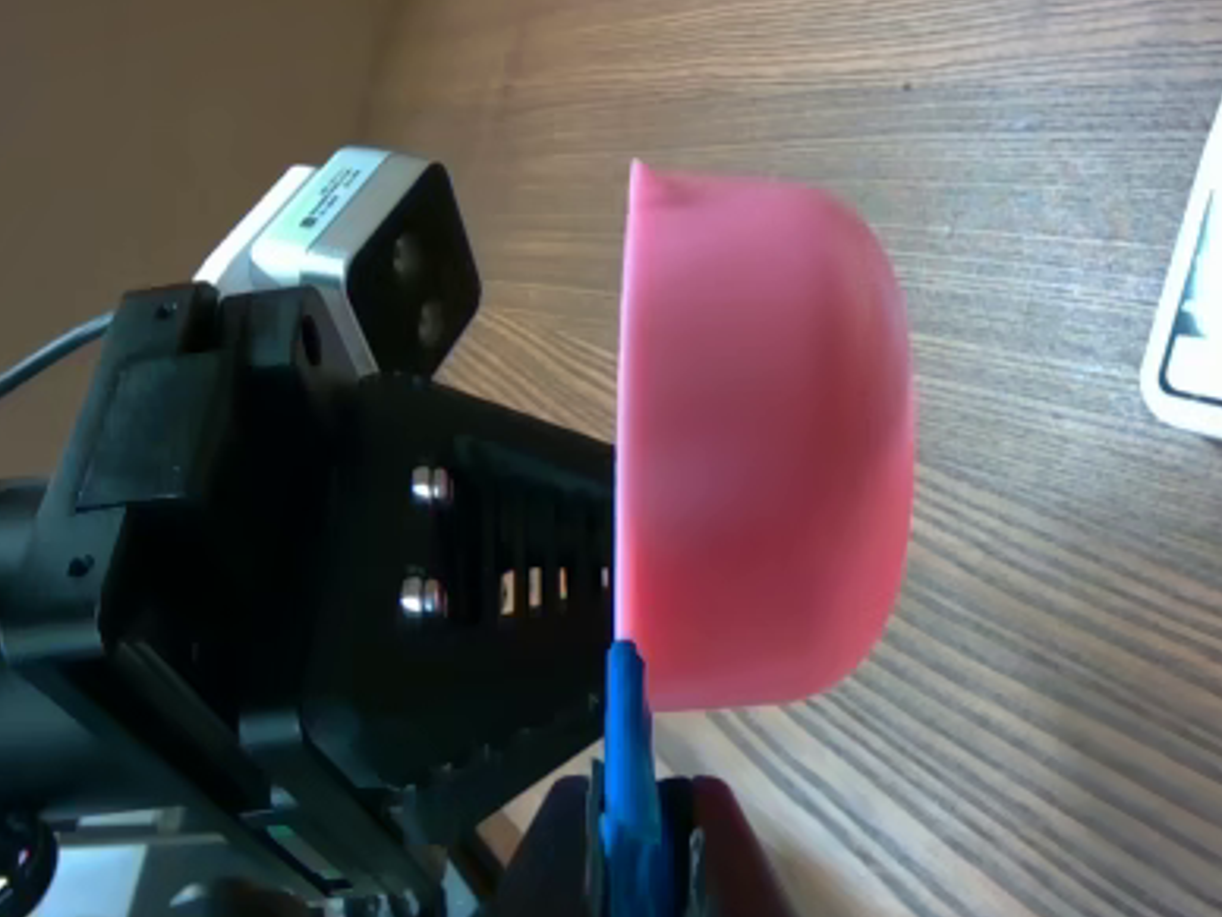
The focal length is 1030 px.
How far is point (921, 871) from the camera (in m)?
0.289
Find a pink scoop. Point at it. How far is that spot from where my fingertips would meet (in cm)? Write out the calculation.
Where the fingertips would meet: at (642, 827), depth ≈ 9.5 cm
Pink scoop: at (763, 502), depth ≈ 11.3 cm
Forward = object depth − fingertip depth = 11.3 − 9.5 = 1.8 cm
Right of the fingertips ≈ 1.3 cm
Down from the fingertips ≈ -2.9 cm
Straight-line distance = √(forward² + right² + down²) = √(1.8² + 1.3² + (-2.9)²) = 3.7 cm
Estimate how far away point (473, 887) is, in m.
0.432
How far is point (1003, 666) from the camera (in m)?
0.280
